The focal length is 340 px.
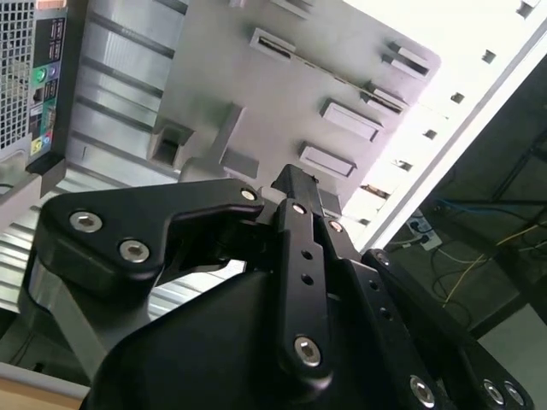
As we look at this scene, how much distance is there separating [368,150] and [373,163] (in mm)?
16

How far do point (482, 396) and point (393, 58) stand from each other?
0.266 meters

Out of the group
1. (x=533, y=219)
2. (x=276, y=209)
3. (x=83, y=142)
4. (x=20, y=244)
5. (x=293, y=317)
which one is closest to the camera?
(x=293, y=317)

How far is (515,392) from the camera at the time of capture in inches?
3.31

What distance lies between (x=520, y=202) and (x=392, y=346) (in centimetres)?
142.0

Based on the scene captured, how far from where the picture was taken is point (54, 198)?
7.5 cm

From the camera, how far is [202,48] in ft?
0.974

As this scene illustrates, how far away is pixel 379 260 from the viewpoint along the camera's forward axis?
120 mm

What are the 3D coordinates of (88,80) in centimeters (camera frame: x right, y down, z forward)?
(-17.6, -11.6, 32.1)

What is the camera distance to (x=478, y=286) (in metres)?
1.555

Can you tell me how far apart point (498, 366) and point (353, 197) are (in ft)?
0.966

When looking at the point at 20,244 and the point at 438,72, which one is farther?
the point at 20,244

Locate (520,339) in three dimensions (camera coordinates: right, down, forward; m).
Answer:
(1.150, 0.635, 1.548)

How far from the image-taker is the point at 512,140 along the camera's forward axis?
3.848 feet

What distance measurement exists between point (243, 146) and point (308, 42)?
0.374 ft

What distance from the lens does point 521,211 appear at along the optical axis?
4.235 ft

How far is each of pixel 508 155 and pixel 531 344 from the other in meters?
0.916

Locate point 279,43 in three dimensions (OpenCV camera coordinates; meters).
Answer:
(0.006, -0.128, 0.272)

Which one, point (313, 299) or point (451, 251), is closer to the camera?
point (313, 299)

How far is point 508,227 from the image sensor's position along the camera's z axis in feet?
4.402

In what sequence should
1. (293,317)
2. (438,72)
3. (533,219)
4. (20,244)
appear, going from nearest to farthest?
(293,317)
(438,72)
(20,244)
(533,219)

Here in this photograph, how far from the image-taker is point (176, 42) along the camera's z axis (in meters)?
0.300

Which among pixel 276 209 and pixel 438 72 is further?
pixel 438 72
